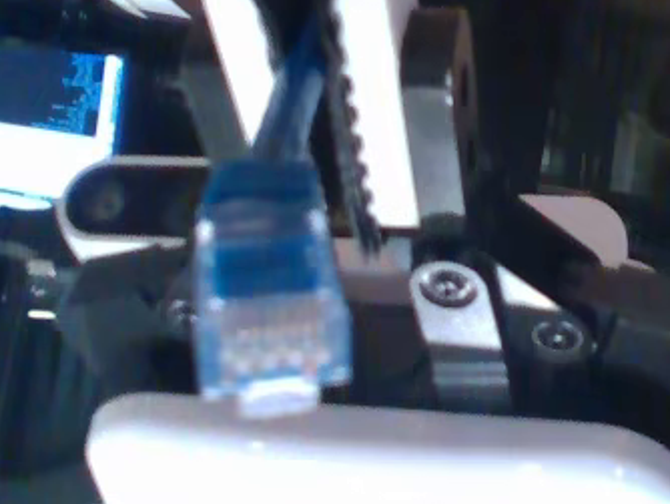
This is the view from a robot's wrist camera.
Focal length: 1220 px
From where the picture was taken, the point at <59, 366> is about 101 in away.
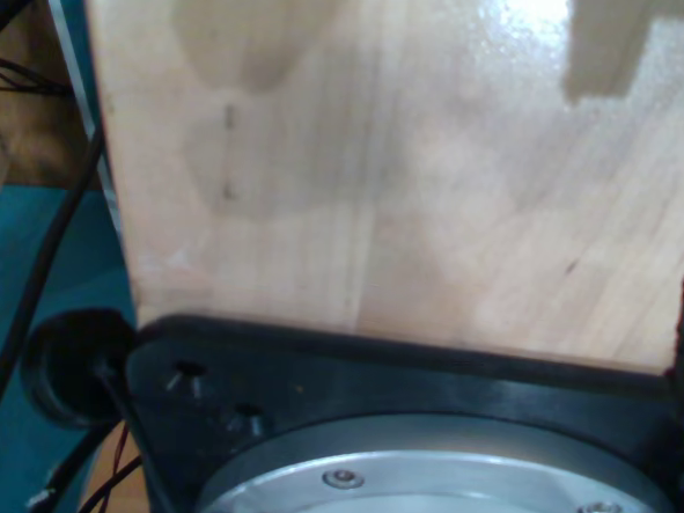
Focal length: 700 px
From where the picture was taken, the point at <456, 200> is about 4 in away.
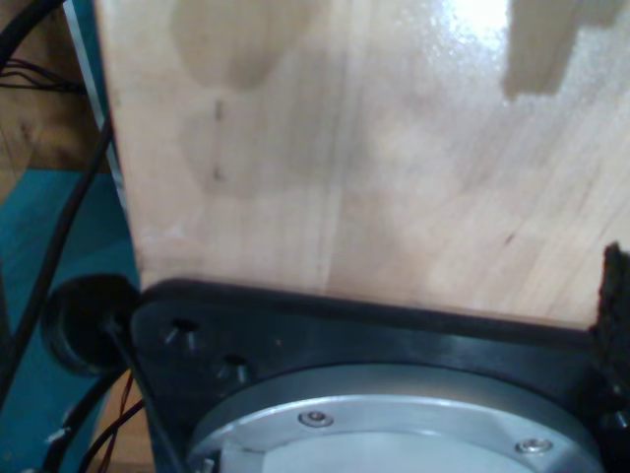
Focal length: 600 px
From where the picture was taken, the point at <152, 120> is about 4 in away.
